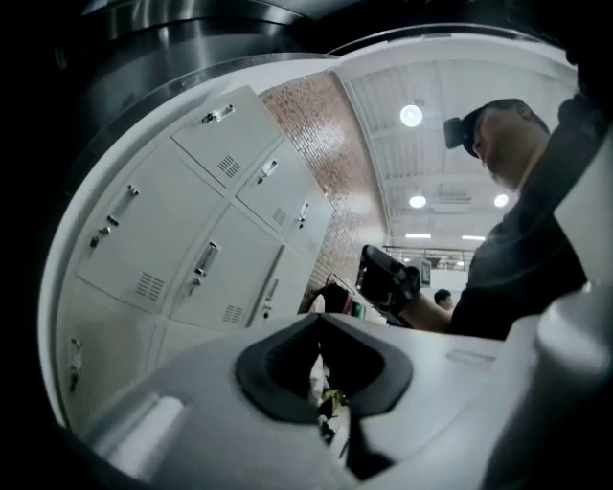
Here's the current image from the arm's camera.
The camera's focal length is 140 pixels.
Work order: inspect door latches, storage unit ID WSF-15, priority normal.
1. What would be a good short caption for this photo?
Gripper's-eye view of a locker room
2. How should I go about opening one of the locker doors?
Make sure it's unlocked, then pull gently on its metal handle.
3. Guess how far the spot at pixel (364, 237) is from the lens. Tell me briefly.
305 cm or so.
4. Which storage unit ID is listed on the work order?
WSF-15
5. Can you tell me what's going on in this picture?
A fisheye view over a gripper shows a person in dark clothing wearing a head-mounted device, in a bright room with pale metal lockers and a brick wall.
